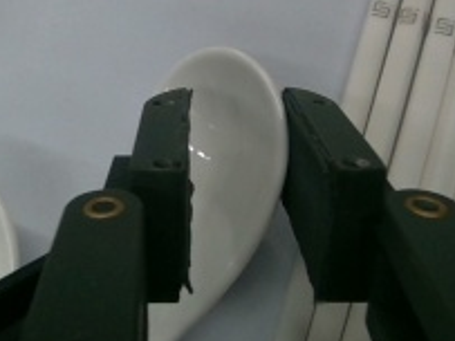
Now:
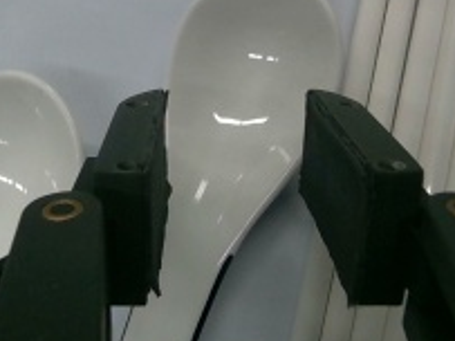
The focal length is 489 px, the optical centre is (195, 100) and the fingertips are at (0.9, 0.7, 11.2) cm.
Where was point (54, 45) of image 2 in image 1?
[15, 114]
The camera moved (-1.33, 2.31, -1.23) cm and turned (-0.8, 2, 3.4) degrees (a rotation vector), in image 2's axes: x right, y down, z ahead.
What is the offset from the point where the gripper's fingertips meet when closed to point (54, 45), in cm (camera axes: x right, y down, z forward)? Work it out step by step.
In image 1: (15, 114)
Lens distortion: small
With the camera's turn undone = (15, 114) rotated by (0.8, -2, -3.4) degrees = (-4, 119)
Shift in y = 119 - 45 = 74 px
Pixels from centre = 119 - 100 = 19 px
Depth = (focal length * move down - pixels from centre * move ahead) / shift = (489 * 2.31 - 19 * (-1.23)) / 74 = (1129.59 - (-23.37)) / 74 = 1152.96 / 74 = 15.6 cm
Right of the camera = (x - centre x) * depth / focal length = (54 - 195) * 15.6 / 489 = -4.5 cm
Down from the camera = (y - centre y) * depth / focal length = (45 - 100) * 15.6 / 489 = -1.8 cm
From the fingertips = (right, down, depth) - fingertips = (-4.5, -1.8, 15.6) - (0.9, 0.7, 11.2) = (-5.4, -2.5, 4.4) cm
If I closed now, would that point be between the fingertips? no
